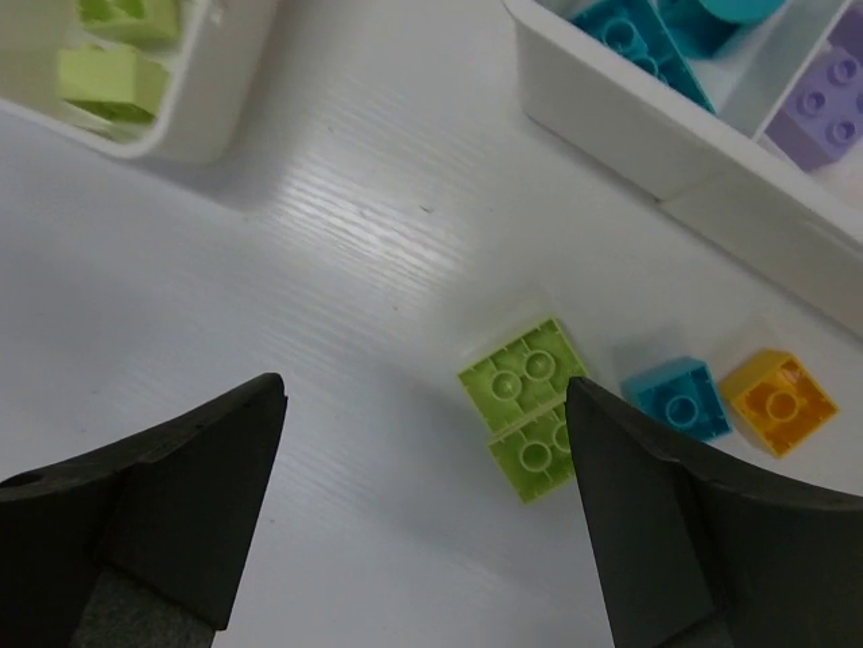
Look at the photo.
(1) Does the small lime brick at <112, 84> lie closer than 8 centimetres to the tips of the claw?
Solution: No
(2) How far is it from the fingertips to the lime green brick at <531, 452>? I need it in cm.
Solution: 9.1 centimetres
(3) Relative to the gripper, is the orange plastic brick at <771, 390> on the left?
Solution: No
